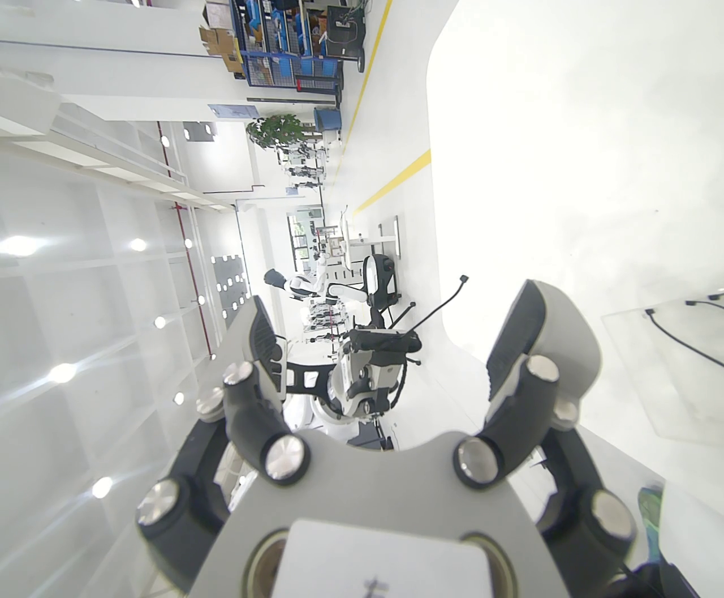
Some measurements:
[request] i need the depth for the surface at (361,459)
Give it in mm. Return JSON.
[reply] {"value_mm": 56}
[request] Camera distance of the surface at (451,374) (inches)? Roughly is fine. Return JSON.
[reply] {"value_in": 82}
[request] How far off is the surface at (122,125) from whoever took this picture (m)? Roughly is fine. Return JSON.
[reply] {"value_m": 4.69}
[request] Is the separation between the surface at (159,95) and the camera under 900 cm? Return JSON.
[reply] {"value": true}
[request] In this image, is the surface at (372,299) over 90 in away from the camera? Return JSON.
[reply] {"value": true}
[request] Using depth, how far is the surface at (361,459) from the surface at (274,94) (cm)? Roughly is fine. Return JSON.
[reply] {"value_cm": 580}
